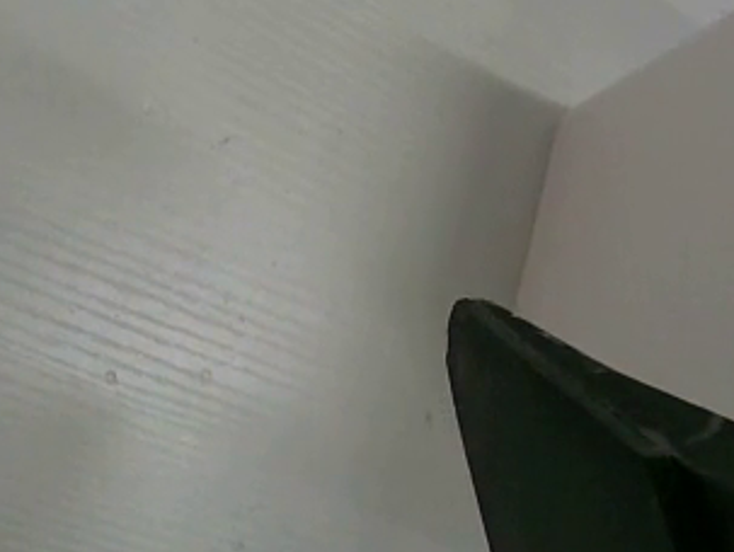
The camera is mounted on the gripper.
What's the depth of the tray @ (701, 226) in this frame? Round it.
22 cm, roughly.
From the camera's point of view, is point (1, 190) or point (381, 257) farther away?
My answer is point (381, 257).
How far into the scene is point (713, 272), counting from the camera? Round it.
21 cm, roughly.
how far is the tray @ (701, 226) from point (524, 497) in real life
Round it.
They're about 12 cm apart.
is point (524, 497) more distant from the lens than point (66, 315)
no
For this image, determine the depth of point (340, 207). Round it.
About 26 cm from the camera.
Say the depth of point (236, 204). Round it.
It's 24 cm away.
